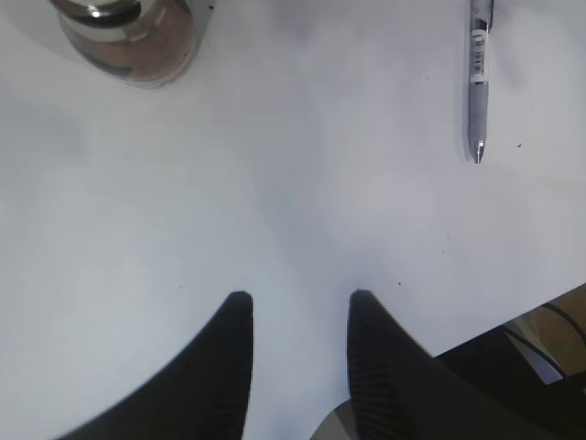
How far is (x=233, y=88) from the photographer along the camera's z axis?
0.28 meters

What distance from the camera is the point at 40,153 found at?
0.27 m

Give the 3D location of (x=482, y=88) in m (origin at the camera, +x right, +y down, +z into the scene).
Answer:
(0.129, -0.079, 0.309)

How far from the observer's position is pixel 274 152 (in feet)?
0.98

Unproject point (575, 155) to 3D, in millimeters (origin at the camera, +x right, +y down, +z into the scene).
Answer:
(214, -37, 344)

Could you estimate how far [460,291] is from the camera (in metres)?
0.35

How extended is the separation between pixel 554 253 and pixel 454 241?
0.09m

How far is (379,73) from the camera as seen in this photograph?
0.991ft

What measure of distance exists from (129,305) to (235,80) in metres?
0.16

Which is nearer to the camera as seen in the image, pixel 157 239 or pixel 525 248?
pixel 157 239

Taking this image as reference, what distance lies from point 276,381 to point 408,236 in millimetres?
143

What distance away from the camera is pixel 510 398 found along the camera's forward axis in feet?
1.82

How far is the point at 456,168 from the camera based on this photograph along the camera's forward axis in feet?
1.07

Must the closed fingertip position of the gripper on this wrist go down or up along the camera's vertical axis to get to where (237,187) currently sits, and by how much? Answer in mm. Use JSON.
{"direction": "up", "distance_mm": 43}

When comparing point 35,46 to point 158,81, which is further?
point 35,46

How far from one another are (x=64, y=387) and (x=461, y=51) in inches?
13.70

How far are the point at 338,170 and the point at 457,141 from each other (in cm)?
9.0

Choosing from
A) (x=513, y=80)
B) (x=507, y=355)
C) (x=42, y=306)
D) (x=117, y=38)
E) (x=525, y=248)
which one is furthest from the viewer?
(x=507, y=355)

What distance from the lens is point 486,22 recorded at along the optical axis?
301mm

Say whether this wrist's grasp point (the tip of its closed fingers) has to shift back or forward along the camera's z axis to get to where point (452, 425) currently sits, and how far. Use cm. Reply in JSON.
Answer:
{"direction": "back", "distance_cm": 5.7}

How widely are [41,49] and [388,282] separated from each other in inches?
10.61

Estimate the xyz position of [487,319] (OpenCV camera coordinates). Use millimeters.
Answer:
(153, 90, 356)

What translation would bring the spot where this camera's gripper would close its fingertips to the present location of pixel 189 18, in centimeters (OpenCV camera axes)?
(-4.8, -11.5, 8.3)

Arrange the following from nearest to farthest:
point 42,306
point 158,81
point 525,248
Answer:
point 158,81 → point 42,306 → point 525,248

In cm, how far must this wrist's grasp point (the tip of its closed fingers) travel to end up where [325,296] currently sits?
20.8

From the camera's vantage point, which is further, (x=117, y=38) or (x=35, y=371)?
(x=35, y=371)

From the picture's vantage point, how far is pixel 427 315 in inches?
13.56
